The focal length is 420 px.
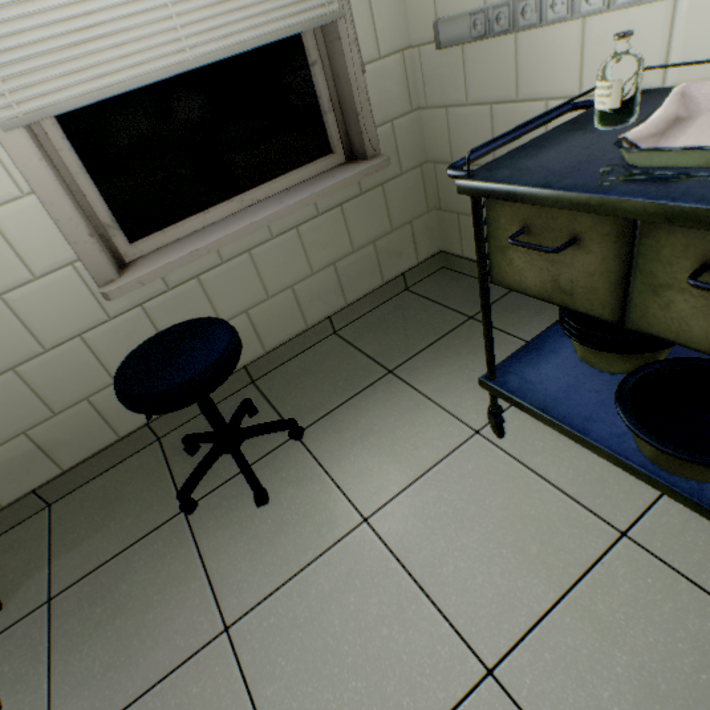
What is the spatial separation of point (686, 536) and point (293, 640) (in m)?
1.05

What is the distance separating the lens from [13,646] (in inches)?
52.0

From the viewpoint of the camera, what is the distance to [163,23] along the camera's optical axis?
1.32 m

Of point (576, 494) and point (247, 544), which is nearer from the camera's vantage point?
point (576, 494)

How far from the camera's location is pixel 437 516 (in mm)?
1331

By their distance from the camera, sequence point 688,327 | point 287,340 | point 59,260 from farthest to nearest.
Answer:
point 287,340 → point 59,260 → point 688,327

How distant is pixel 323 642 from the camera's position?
113 centimetres

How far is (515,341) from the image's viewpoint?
1862 millimetres

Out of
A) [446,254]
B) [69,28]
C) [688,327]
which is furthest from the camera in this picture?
[446,254]

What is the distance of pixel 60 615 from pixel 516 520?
4.87 feet

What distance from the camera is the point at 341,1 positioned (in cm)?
162

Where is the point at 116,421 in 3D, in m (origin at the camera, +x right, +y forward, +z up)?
(-1.04, 1.81, -0.29)

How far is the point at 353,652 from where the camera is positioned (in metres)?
1.10

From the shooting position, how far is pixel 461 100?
182 cm

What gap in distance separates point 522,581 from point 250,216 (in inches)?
62.4

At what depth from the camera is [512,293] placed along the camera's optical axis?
2.14 metres

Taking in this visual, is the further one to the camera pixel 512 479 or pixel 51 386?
pixel 51 386

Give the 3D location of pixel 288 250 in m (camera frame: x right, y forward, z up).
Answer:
(-0.31, 1.94, 0.49)

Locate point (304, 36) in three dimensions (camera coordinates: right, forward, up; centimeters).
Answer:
(-21, 171, 132)

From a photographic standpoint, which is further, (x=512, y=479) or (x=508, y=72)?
(x=508, y=72)

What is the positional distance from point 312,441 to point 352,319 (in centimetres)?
81

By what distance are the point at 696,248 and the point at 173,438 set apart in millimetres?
1918

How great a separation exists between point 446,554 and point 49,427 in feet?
5.18
